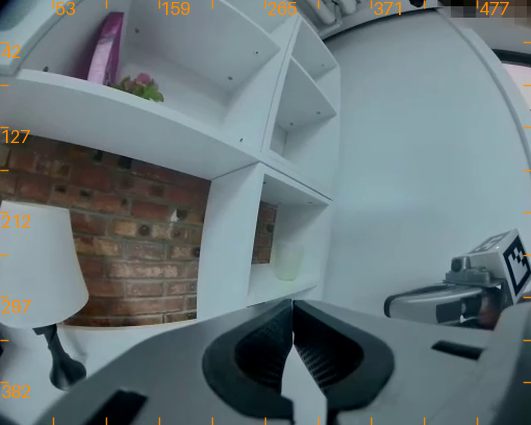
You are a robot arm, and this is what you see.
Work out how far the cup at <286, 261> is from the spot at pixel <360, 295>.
12.8 inches or so.

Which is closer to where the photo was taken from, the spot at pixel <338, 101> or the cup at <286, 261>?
The cup at <286, 261> is in front.

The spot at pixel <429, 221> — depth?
I'd say 13.2 inches.

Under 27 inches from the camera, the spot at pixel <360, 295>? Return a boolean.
true

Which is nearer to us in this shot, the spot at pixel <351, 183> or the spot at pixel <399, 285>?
The spot at pixel <399, 285> is nearer.

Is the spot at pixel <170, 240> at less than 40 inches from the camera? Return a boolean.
true

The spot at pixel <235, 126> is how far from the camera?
Maybe 14.2 inches.

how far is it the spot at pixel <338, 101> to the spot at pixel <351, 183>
Approximately 12.8 inches.

